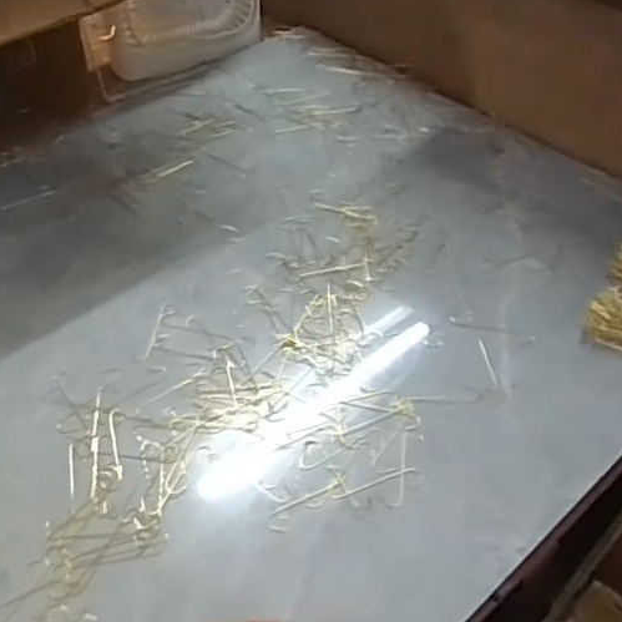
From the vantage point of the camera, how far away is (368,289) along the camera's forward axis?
602 mm

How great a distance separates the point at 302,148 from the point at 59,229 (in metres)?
0.25

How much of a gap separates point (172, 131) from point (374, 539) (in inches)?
19.51

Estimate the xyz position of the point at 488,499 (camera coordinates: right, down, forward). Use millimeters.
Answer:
(113, 123, 469)

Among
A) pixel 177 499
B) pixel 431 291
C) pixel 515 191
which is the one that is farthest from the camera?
pixel 515 191

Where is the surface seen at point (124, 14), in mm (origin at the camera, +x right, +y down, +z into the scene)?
(-217, -340, 811)

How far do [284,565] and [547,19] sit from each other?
22.10 inches

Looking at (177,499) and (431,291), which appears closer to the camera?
(177,499)

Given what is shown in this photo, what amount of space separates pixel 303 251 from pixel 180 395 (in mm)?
188

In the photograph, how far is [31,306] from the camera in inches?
22.11

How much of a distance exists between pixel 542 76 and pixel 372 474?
0.48 meters

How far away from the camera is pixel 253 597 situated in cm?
41.2

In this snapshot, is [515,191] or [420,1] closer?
[515,191]

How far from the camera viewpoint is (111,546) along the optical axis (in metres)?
0.43

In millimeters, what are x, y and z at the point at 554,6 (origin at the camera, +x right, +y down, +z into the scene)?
(222, -280, 688)

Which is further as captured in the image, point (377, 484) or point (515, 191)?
point (515, 191)

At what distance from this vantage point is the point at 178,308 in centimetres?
57.2

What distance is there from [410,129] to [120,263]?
0.35m

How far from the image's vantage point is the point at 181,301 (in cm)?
57.8

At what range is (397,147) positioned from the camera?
0.76m

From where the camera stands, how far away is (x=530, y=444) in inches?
19.87

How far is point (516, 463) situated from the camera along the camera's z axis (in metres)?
0.49

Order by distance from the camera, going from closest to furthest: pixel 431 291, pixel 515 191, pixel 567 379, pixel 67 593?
pixel 67 593, pixel 567 379, pixel 431 291, pixel 515 191
